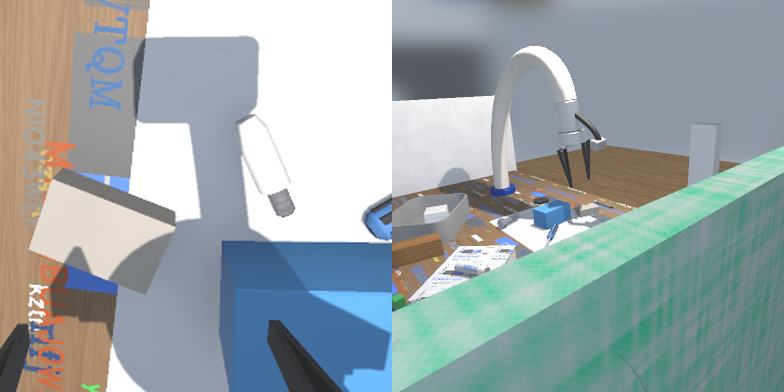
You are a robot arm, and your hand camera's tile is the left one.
Judging from the image, how far is the block @ 103,231 from point 163,229 in centimetres?
Approximately 2.7 cm.
please estimate depth for the block @ 103,231
Give it in centimetres.
Approximately 18.8 cm.
I'm checking: point 361,316 further than 40 cm from the camera?
No.
depth from camera for the plug @ 265,163
Give it in centimetres.
Approximately 18.9 cm.
Estimate the distance from the camera to point 351,293. Give it in centimetres.
Approximately 17.3 cm.
